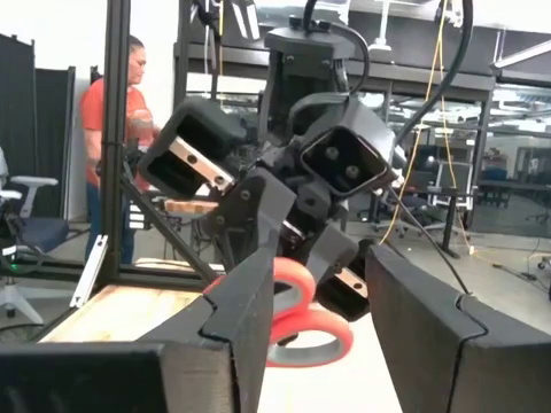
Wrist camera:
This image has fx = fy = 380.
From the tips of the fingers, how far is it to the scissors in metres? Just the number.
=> 0.055
